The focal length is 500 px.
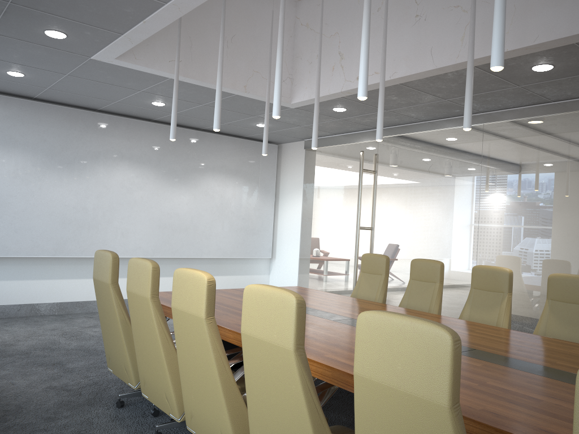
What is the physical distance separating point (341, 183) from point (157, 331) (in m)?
6.47

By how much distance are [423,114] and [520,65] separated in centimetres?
243

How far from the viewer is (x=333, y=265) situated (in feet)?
31.4

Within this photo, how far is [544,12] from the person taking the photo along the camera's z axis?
14.9 feet

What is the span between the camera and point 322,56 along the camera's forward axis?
22.5ft

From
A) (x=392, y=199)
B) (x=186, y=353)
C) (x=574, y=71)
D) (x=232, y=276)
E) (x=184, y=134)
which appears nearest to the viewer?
(x=186, y=353)

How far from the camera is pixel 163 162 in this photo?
9.30 meters

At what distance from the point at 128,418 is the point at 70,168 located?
5263 mm

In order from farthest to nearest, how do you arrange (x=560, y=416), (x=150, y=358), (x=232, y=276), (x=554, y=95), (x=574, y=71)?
(x=232, y=276) → (x=554, y=95) → (x=574, y=71) → (x=150, y=358) → (x=560, y=416)

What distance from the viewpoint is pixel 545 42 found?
4.53 m

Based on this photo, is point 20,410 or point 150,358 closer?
point 150,358

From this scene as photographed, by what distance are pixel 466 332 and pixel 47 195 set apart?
6.76 m

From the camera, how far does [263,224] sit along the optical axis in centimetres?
1078

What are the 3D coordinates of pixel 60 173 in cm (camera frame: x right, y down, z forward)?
(-374, -72, 820)

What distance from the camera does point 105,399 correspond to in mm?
4654

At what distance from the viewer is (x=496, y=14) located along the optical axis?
2.74 metres

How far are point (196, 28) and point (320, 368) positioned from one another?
490 cm

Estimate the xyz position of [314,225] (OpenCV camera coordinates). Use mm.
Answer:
(504, 176, 10048)

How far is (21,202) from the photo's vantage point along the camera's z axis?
25.7 feet

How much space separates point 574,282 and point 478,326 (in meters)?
0.98

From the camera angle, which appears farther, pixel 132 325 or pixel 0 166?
pixel 0 166

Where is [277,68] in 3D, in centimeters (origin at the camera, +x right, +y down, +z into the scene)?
(-10, -128, 429)

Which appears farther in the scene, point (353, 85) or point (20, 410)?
point (353, 85)
